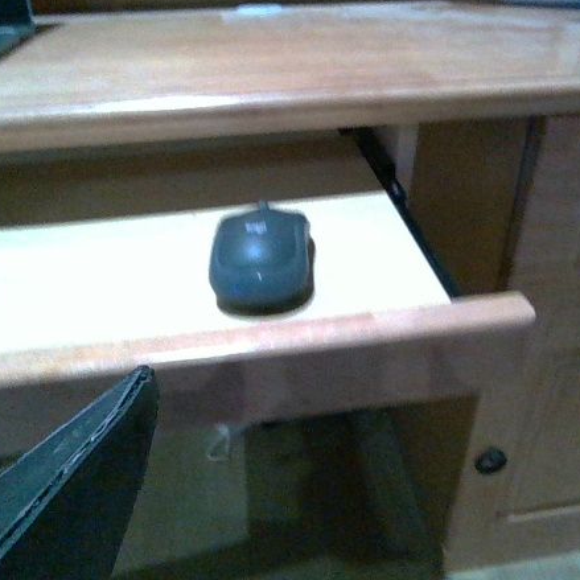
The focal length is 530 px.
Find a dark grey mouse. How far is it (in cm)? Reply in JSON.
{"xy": [260, 259], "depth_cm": 27.6}
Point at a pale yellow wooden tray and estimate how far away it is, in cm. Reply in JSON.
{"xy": [61, 278], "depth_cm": 32.0}
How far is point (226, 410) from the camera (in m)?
0.249
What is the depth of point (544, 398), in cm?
61.3
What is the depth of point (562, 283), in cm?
50.9
